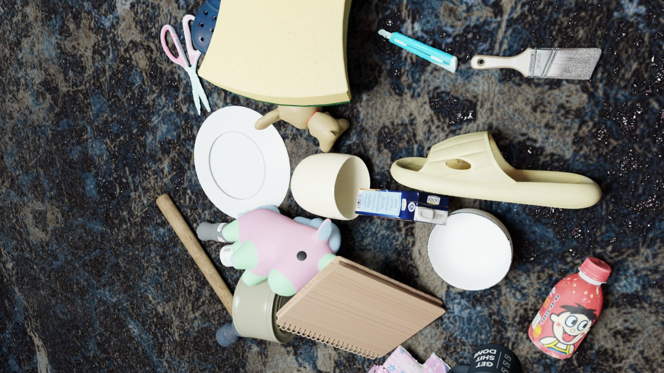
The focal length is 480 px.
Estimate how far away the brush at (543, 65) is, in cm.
60.3
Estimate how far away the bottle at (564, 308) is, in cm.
62.8
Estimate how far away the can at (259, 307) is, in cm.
81.4
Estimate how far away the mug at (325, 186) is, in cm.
73.6
